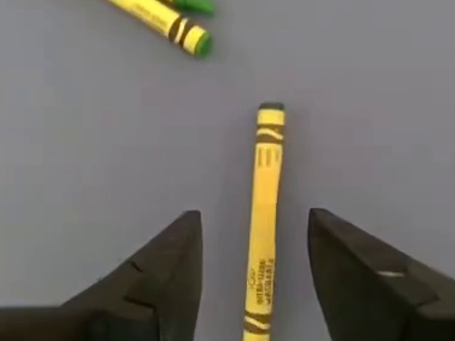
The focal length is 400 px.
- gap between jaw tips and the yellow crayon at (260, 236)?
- approx. 1.5 centimeters
